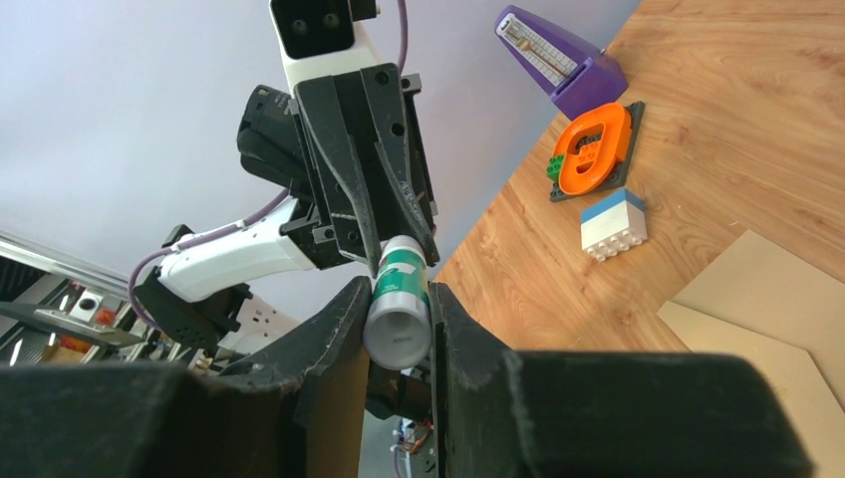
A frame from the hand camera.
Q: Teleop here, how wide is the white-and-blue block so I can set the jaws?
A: Roughly 7.3 cm.
